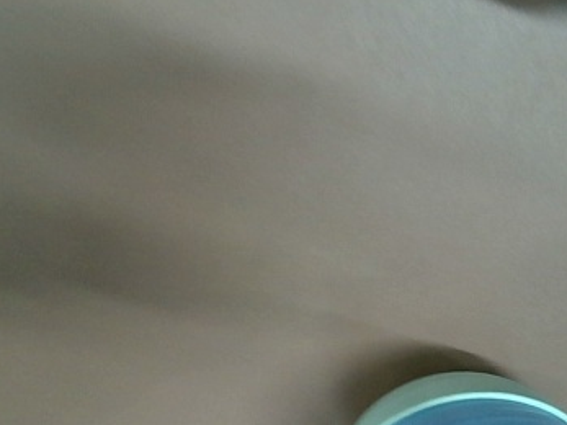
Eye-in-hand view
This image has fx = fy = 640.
Depth of the point at column 383, row 100 from the viewer? Report lengths in centimetres. Just the number. 28.5
What's the z-distance of the point at column 149, row 22 from the camera? Report lengths in centimetres. Just the number. 27.5
Let me know the depth of the point at column 329, row 28. Report lengths in centimetres. Just the number. 27.6
What's the z-distance of the point at column 526, row 54 from the camera? Report lengths in centimetres. Just the number. 28.1
